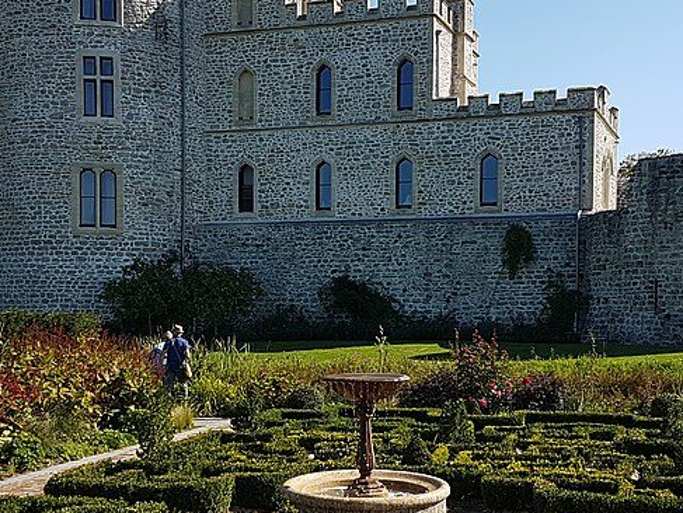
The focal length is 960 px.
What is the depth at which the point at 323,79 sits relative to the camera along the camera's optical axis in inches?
1271

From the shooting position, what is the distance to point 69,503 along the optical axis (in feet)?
29.2

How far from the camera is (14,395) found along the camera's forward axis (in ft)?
42.3

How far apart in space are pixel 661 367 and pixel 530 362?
2.73 meters

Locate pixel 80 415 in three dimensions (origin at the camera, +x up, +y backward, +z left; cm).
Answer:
(-231, -1400, 377)

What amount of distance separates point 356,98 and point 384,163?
2.36 metres

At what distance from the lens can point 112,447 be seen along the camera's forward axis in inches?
530

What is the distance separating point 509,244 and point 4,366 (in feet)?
60.7

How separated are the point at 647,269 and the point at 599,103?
5.74 metres

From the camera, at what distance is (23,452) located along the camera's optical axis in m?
11.9

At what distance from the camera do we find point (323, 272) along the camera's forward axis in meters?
31.8

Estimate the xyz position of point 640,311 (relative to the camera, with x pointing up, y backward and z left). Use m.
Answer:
(-1.59, -27.04, -8.57)

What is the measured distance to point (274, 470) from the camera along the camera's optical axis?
10.2 metres

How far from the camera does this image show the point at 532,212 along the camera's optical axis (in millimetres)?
29525

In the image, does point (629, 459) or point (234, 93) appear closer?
point (629, 459)

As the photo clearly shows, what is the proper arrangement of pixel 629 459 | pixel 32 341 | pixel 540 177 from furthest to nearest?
1. pixel 540 177
2. pixel 32 341
3. pixel 629 459

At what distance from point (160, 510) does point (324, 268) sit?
76.5 ft

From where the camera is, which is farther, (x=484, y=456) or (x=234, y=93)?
(x=234, y=93)

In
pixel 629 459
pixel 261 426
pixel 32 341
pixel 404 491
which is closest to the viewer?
pixel 404 491

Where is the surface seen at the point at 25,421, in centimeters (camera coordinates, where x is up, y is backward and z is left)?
(-217, -1275, 415)

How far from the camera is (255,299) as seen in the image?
32.2m

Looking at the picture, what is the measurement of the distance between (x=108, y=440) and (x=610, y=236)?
18404 millimetres

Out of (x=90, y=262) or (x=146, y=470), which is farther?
(x=90, y=262)
